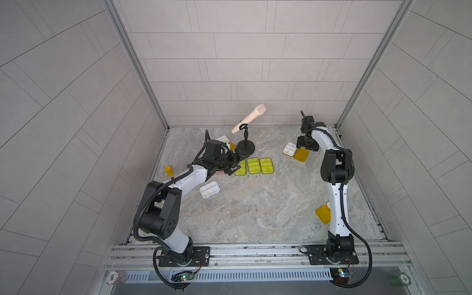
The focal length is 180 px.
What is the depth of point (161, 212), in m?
0.45
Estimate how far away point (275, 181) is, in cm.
96.6
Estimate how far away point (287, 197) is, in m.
0.91
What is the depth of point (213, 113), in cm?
119.1
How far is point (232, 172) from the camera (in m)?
0.86
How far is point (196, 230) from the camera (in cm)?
81.2
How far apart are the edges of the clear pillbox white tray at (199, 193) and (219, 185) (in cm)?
10.8
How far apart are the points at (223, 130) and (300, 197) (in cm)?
62.3
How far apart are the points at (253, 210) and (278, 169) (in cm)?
27.6
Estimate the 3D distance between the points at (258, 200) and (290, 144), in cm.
40.7
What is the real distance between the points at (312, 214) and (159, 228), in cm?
68.6
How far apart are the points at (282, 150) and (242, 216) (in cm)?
45.4
